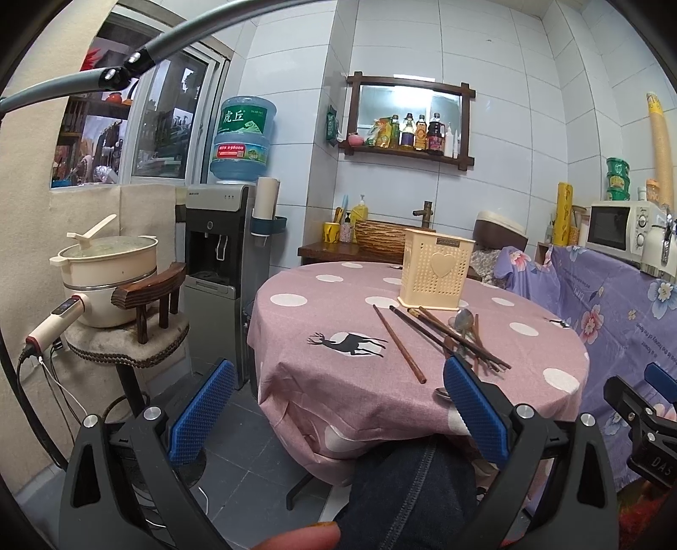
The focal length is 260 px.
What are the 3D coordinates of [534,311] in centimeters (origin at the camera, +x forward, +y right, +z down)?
(56.1, 53.7, 7.5)

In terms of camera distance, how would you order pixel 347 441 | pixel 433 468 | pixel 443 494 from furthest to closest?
pixel 347 441 → pixel 433 468 → pixel 443 494

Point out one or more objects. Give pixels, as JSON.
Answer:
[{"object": "cream electric pot", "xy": [108, 279]}, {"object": "water dispenser", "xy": [220, 237]}]

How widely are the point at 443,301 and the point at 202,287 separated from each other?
0.959m

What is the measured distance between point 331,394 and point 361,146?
1.343 metres

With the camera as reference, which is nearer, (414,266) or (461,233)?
(414,266)

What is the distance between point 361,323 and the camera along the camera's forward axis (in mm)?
414

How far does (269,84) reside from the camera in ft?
3.295

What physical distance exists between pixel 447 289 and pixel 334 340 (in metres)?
0.284

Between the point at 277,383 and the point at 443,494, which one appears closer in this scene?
the point at 443,494

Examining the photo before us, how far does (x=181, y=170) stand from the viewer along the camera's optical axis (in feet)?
3.136

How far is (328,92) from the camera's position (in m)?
1.046

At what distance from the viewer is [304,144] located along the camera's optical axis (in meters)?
1.051

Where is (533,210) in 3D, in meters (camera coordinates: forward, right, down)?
(1.171, 1.148, -0.433)

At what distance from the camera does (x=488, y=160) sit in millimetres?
1183

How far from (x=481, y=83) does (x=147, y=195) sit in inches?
73.23

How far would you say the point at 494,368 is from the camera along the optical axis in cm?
28.0

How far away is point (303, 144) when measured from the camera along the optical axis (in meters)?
1.052
